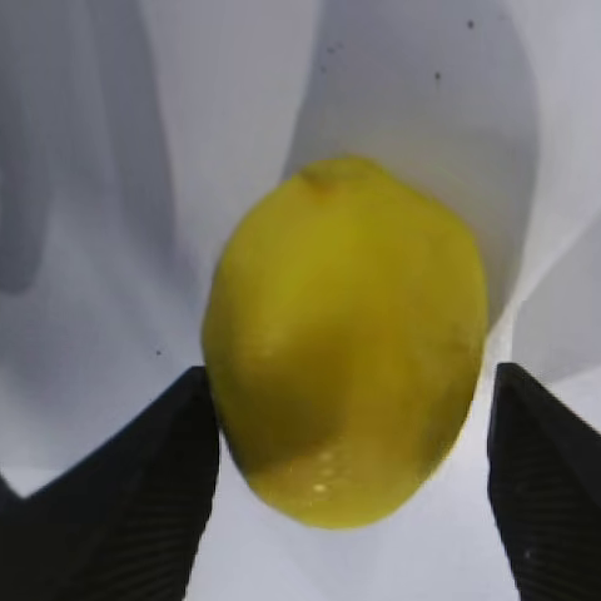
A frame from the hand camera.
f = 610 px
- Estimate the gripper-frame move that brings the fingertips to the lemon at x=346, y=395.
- left 1 mm; up 14 mm; back 15 mm
